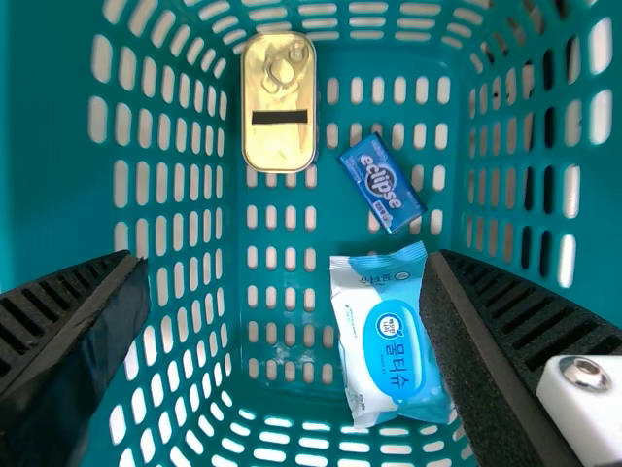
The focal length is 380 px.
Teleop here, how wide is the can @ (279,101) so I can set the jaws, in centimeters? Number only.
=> 5.5
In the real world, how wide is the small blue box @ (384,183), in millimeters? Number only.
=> 35
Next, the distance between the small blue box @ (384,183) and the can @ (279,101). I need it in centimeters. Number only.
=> 10.3
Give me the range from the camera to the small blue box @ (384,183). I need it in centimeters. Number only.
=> 30.5
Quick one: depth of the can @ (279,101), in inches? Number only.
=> 11.0
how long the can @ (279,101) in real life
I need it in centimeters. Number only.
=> 10.1
